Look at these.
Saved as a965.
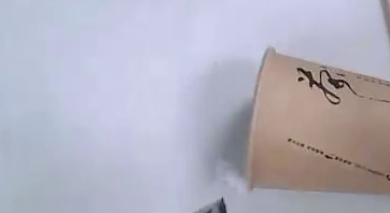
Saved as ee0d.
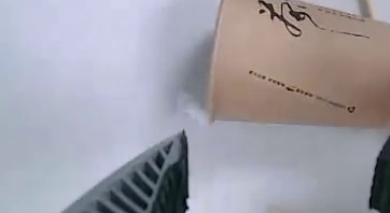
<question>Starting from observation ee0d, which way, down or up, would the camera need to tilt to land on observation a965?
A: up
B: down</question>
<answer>A</answer>
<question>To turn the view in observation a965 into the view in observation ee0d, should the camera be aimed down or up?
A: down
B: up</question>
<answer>A</answer>
